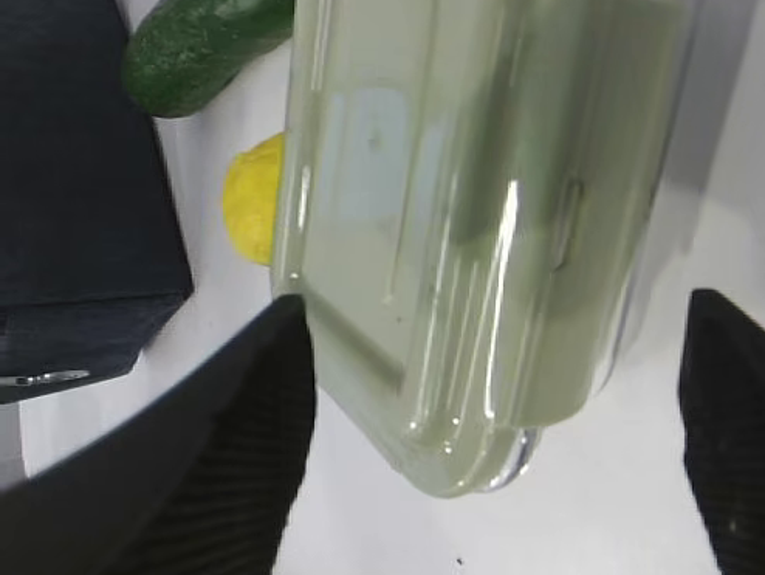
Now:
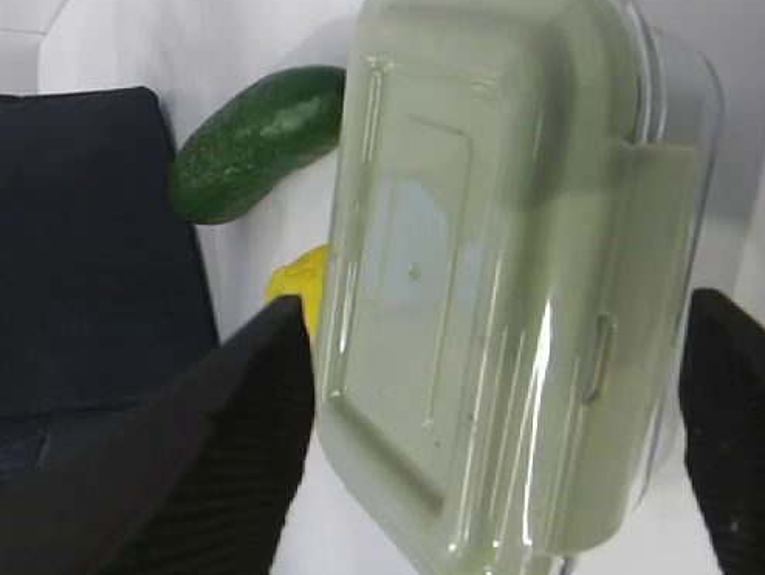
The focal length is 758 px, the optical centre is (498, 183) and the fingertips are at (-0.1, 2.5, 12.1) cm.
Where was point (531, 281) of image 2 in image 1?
[498, 143]
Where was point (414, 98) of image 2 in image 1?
out of view
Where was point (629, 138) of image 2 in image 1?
out of view
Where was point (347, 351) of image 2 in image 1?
[306, 230]
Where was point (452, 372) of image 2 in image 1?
[414, 244]
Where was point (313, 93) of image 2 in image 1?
out of view
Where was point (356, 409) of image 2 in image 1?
[315, 291]
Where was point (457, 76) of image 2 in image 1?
out of view
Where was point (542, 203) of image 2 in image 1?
[511, 56]
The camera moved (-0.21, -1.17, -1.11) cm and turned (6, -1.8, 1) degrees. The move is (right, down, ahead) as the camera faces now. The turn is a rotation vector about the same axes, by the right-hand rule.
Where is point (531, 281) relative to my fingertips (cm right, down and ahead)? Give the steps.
Same point in image 1: (498, 143)
Lens distortion: small
With the camera's turn undone = (498, 143) rotated by (-6, 1.8, -1) degrees = (522, 222)
Disparity in y = 222 - 281 = -59 px
Pixels from centre = 222 - 183 = 39 px
Depth = (focal length * move down - pixels from centre * move ahead) / disparity = (758 * (-1.17) - 39 * (-1.11)) / (-59) = (-886.86 - (-43.29)) / (-59) = -843.57 / (-59) = 14.3 cm
Right of the camera = (x - centre x) * depth / focal length = (531 - 498) * 14.3 / 758 = 0.6 cm
Down from the camera = (y - centre y) * depth / focal length = (281 - 183) * 14.3 / 758 = 1.8 cm
From the fingertips = (right, down, depth) - fingertips = (0.6, 1.8, 14.3) - (-0.1, 2.5, 12.1) = (0.7, -0.7, 2.2) cm
Between the fingers? no
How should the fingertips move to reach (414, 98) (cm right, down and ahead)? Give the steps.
Same point in image 1: out of view, so can't triangulate
Depth ≈ 17.6 cm
Right of the camera = (x - centre x) * depth / focal length = (414 - 498) * 17.6 / 758 = -2.0 cm
Down from the camera = (y - centre y) * depth / focal length = (98 - 183) * 17.6 / 758 = -2.0 cm
From the fingertips = (right, down, depth) - fingertips = (-2.0, -2.0, 17.6) - (-0.1, 2.5, 12.1) = (-1.9, -4.5, 5.5) cm
Between the fingers? no
